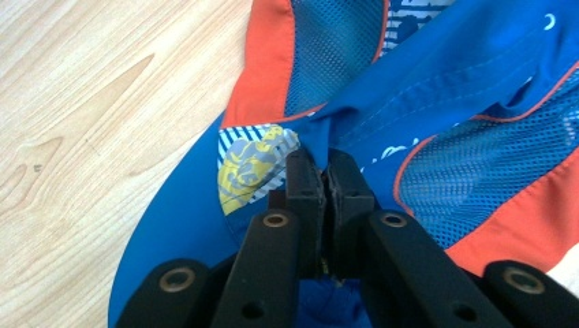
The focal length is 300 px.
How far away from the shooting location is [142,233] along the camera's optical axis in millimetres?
141

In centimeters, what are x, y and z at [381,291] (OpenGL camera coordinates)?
(2.1, -3.0, -6.8)

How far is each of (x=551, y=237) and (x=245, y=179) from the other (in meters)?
0.126

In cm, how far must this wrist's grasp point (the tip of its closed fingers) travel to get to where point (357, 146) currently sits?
3.2

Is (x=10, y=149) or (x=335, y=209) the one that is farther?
(x=10, y=149)

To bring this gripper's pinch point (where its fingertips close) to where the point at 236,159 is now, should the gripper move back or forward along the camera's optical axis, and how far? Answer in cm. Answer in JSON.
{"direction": "forward", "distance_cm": 3.6}

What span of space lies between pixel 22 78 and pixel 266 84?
160 mm

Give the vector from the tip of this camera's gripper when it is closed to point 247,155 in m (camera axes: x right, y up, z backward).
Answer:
(-0.030, 0.006, -0.034)

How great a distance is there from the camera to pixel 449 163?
0.129 meters

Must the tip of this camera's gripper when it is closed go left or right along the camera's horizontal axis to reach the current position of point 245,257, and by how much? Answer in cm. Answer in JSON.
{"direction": "left", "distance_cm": 1.9}

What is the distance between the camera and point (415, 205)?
127mm

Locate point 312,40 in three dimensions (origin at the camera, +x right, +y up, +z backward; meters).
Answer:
(0.012, 0.068, -0.161)

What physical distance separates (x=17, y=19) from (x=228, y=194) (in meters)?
0.201

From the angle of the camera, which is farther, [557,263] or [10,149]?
[10,149]

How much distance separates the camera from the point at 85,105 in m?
0.177

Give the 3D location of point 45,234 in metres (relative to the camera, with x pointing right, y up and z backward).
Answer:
(-0.131, -0.038, -0.158)

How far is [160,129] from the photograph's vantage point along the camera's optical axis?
0.549ft

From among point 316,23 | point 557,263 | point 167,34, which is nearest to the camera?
point 557,263

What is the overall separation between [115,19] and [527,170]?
24.3 centimetres

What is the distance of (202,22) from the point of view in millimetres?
184

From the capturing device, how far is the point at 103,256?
151 millimetres

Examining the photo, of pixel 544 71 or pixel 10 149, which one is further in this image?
pixel 10 149

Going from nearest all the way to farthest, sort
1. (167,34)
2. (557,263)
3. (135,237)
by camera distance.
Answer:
(557,263)
(135,237)
(167,34)

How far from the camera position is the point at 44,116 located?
0.178 meters

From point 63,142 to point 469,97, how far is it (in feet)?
0.702

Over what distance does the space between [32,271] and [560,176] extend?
0.817 feet

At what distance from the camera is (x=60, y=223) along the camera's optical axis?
159 mm
